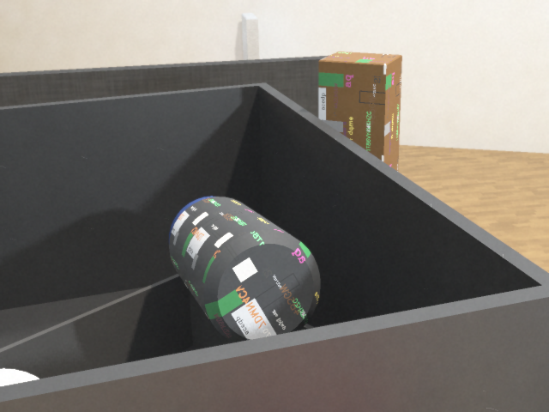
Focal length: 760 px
range the jar at [244, 269] to pixel [380, 333]	14.1cm
range pixel [295, 61] to pixel [201, 258]	49.3cm
range pixel [368, 60] to pixel [280, 319]	21.0cm
range pixel [443, 375] to pixel [438, 44]	333.4cm
the jar at [244, 269] camera range	39.4cm
pixel [443, 375] camera range	27.9cm
